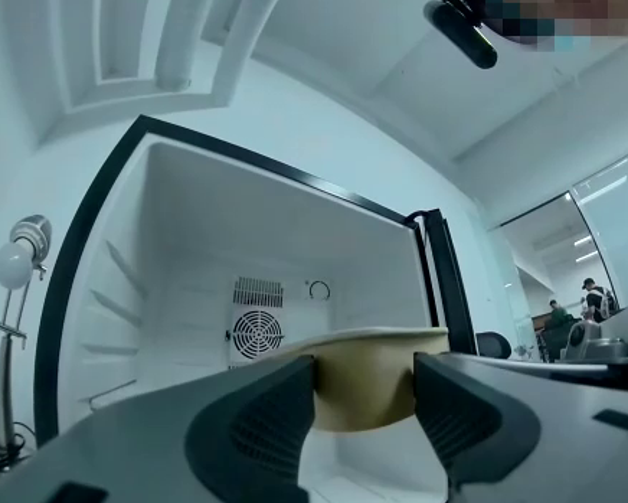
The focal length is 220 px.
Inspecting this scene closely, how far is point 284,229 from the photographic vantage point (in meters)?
0.328

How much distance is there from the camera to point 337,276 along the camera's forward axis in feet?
1.559

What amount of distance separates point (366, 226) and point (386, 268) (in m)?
0.088

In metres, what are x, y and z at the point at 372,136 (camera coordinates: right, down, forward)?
(0.353, -0.750, 1.266)

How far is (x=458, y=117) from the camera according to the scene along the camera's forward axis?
190.0 cm

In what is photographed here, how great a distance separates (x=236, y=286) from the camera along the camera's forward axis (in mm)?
381

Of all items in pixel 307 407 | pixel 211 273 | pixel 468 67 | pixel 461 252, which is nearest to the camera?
pixel 307 407

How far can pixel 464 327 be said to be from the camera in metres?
0.242

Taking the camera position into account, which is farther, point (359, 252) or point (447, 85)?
point (447, 85)

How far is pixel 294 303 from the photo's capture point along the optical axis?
0.419 metres

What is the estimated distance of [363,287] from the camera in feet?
1.325

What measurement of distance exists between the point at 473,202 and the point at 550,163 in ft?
3.391

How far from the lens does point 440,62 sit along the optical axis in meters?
1.433

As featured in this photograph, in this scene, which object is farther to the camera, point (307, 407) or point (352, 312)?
point (352, 312)

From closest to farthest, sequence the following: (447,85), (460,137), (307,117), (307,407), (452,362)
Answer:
(452,362) → (307,407) → (307,117) → (447,85) → (460,137)

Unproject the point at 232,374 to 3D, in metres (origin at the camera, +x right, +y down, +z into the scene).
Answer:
(-0.030, 0.043, 0.071)

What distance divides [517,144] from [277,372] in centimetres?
313.5

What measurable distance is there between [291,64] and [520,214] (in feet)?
8.366

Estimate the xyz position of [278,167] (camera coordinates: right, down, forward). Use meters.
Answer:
(-0.043, -0.097, 0.248)

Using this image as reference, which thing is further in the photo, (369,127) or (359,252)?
(369,127)

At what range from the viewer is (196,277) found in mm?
355

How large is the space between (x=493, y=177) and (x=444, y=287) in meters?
2.711

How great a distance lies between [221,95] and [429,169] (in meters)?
1.533
